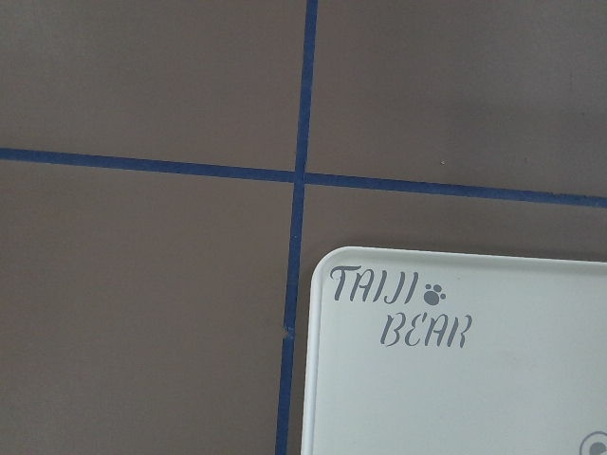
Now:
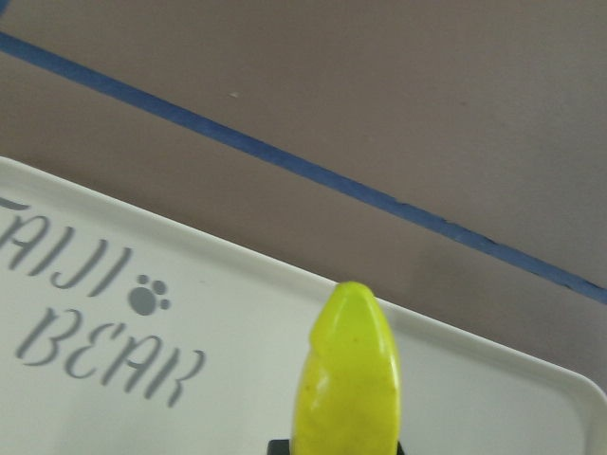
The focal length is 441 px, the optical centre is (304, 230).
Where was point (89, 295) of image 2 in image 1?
[404, 303]
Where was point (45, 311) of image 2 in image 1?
[387, 317]
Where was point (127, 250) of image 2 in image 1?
[415, 274]
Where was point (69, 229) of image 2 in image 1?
[384, 272]
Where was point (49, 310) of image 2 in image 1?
[388, 316]
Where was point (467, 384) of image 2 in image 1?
out of view
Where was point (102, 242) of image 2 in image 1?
[402, 273]
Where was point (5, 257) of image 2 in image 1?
[359, 296]
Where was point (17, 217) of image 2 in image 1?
[357, 273]
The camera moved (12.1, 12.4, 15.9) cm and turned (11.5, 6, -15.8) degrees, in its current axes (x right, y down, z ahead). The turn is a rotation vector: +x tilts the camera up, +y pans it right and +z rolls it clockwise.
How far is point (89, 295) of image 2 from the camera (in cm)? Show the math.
In image 1: (404, 303)
Lens distortion: small
Without the rotation = (404, 303) rotated by (-11.5, -6, 15.8) degrees = (324, 415)
Disparity in x = 324 − 89 = 235 px
Pixels from centre = 324 − 304 = 20 px
Depth = (focal length × move right − pixels from centre × move ahead) / disparity = (441 × 12.1 − 20 × 15.9) / 235 = (5336.1 − 318) / 235 = 5018.1 / 235 = 21.4 cm
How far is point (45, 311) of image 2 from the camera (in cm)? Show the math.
In image 1: (387, 317)
Lens distortion: small
Without the rotation = (387, 317) rotated by (-11.5, -6, 15.8) degrees = (304, 426)
Disparity in x = 304 − 45 = 259 px
Pixels from centre = 304 − 304 = 0 px
Depth = (focal length × move right − pixels from centre × move ahead) / disparity = (441 × 12.1 − 0 × 15.9) / 259 = (5336.1 − 0) / 259 = 5336.1 / 259 = 20.6 cm
